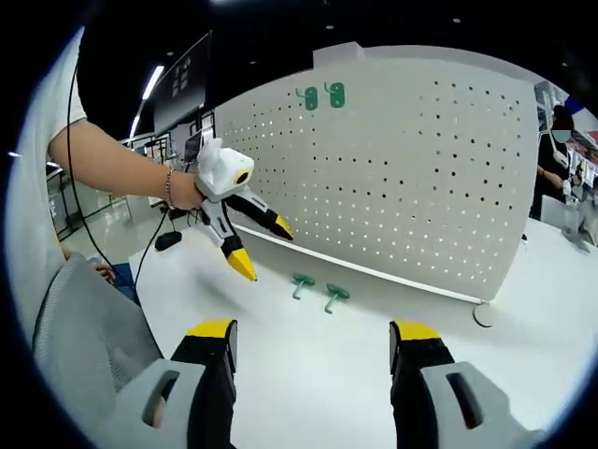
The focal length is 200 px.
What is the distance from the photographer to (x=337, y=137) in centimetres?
29.5

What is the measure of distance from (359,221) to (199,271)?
13.68 inches

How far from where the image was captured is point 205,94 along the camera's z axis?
502 millimetres

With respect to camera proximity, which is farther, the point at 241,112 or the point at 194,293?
the point at 241,112

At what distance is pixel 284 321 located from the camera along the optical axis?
268 millimetres

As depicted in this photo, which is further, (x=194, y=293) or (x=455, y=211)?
(x=194, y=293)

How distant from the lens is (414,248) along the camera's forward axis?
11.42 inches

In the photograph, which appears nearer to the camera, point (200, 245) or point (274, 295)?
point (274, 295)

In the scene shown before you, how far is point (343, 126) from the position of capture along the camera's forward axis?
11.09 inches

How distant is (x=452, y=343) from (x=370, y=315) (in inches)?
5.47

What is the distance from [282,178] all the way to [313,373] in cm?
35.3

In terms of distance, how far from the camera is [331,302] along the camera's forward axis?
29.5cm

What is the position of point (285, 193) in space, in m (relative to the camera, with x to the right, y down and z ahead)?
(-0.052, -0.078, 0.411)

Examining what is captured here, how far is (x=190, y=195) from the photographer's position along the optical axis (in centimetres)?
26.1

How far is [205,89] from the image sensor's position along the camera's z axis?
1.620 feet

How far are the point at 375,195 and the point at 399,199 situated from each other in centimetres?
4.0

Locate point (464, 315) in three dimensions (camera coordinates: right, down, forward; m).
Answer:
(0.254, 0.140, 0.227)
